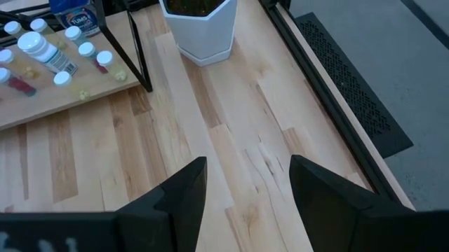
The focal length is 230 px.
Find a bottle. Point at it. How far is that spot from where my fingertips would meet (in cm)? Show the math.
Where the fingertips would meet: pixel (249, 166), depth ≈ 10.9 cm
Bottle: pixel (33, 44), depth ≈ 37.6 cm
Forward = object depth - fingertip depth = 37.6 - 10.9 = 26.7 cm
Right of the fingertips ≈ -33.6 cm
Down from the fingertips ≈ -15.9 cm
Distance = √(forward² + right² + down²) = √(26.7² + (-33.6)² + (-15.9)²) = 45.8 cm
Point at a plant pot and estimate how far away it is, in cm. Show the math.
Location: (203, 33)
Opposite edges: (172, 33), (233, 33)
Apparent size = 233 - 172 = 61 px
Real size ≈ 11.6 cm
Distance = focal length · real size / apparent size = 230 · 11.6 / 61 = 43.7 cm
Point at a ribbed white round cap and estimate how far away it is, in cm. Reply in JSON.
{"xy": [63, 77], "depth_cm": 37.4}
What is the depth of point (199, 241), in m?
0.372
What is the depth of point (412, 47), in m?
1.478
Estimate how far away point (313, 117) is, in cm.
43.8
